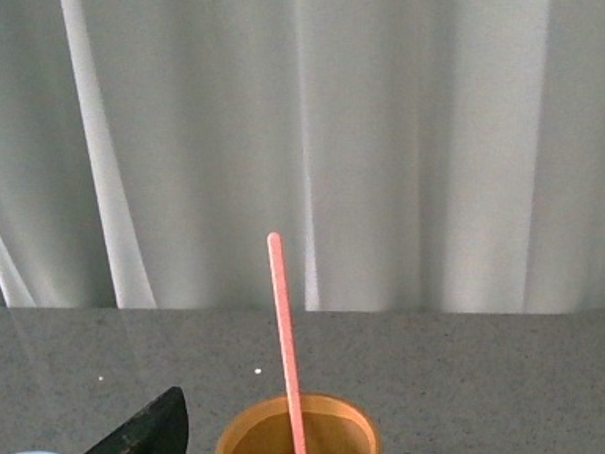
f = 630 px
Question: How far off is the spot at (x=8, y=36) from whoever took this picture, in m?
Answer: 0.58

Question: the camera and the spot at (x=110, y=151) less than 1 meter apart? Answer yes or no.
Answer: yes

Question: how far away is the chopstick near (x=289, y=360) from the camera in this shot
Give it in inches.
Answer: 13

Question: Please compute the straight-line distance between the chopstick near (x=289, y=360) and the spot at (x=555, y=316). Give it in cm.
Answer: 37

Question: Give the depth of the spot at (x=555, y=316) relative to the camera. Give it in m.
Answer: 0.60

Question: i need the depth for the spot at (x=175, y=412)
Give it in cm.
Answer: 10

